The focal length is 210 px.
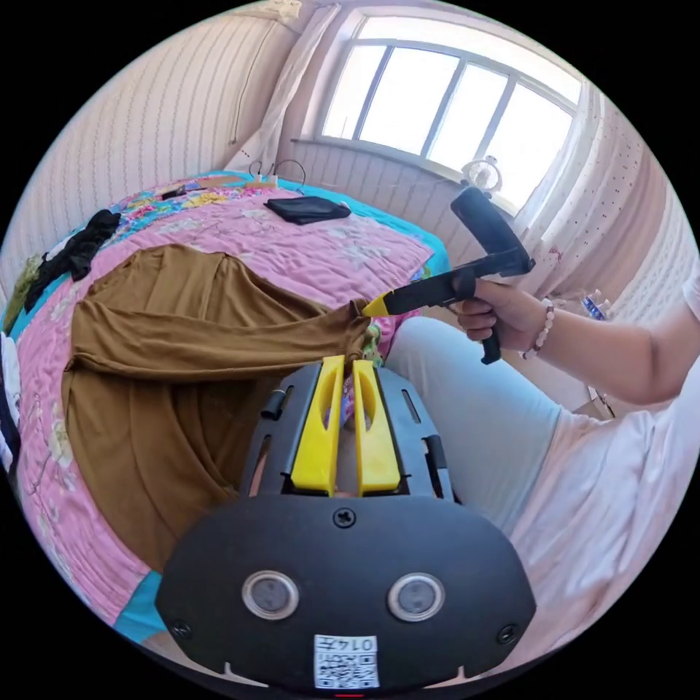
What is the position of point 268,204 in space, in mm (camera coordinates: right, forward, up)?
(-339, 657, 623)

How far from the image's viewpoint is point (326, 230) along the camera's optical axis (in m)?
0.612

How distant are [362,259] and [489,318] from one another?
423mm

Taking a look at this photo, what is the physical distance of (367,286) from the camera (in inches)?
18.15

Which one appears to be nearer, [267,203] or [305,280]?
[305,280]

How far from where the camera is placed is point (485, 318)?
0.189m

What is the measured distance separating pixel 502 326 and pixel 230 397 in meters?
0.342

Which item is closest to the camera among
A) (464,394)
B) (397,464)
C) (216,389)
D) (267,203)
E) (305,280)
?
(397,464)

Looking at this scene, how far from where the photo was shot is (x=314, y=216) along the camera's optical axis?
0.653 m

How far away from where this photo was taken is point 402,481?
0.203 ft

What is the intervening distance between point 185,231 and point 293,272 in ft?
1.447

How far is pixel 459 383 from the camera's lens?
0.319 metres

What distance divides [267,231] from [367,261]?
32.4 cm

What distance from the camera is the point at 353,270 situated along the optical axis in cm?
47.8

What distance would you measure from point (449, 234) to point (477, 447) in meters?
1.614

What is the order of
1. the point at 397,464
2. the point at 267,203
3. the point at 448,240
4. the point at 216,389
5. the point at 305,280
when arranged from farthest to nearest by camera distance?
the point at 448,240 > the point at 267,203 > the point at 305,280 > the point at 216,389 > the point at 397,464

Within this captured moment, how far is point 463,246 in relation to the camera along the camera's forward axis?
131.9cm

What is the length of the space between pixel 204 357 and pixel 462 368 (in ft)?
1.316

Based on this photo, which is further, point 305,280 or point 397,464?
point 305,280

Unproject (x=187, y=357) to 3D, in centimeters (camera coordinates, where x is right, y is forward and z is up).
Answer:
(-22.5, 22.8, 0.0)

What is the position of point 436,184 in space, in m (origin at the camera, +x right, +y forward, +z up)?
(0.619, 1.107, 1.272)

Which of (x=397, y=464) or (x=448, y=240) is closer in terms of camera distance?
(x=397, y=464)

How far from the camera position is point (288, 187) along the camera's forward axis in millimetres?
939
